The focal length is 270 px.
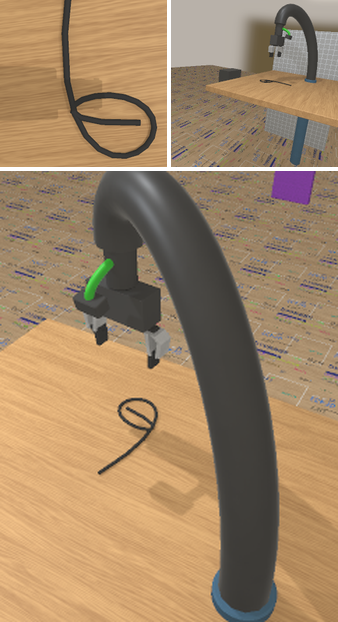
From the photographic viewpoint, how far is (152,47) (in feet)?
0.908

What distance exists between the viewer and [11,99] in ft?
0.996

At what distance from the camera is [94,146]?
0.299 meters

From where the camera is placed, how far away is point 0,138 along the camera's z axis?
0.315m

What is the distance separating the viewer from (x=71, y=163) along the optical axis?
31.3 cm

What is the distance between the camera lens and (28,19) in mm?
284

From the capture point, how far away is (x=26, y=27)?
11.24 inches
